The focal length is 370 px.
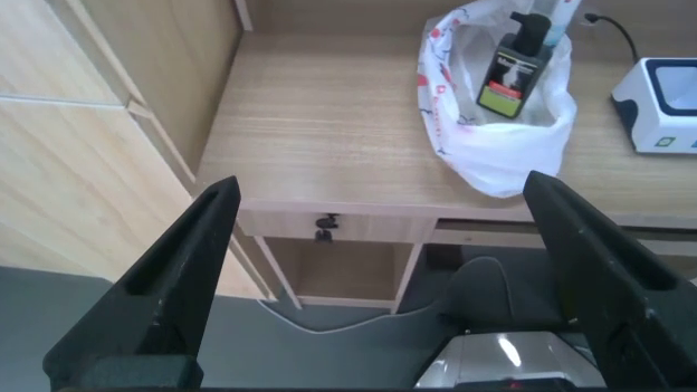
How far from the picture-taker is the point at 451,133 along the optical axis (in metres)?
0.406

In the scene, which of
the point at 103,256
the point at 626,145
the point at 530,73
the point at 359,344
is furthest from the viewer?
the point at 359,344

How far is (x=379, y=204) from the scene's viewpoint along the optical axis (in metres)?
0.452

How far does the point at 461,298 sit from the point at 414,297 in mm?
139

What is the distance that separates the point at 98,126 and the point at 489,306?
1050mm

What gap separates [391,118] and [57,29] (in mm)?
373

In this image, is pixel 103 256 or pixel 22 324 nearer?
pixel 103 256

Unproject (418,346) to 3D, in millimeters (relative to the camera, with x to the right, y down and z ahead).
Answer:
(197, 426, 1035)

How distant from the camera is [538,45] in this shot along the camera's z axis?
0.436m

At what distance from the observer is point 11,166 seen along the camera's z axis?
0.521 m

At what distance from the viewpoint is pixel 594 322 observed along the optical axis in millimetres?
93

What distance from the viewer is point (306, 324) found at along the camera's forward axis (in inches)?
42.00

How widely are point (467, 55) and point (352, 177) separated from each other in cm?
28.9

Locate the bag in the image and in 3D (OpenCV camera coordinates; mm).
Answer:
[497, 127], at (153, -69, 381)

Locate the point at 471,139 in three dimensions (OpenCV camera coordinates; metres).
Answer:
(0.131, -0.060, 0.393)

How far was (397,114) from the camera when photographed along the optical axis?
1.723ft

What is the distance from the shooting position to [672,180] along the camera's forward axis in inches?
18.56

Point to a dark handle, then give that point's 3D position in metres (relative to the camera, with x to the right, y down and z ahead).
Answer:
(323, 227), at (-0.034, 0.043, 0.500)

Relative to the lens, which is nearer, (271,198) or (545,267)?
(271,198)
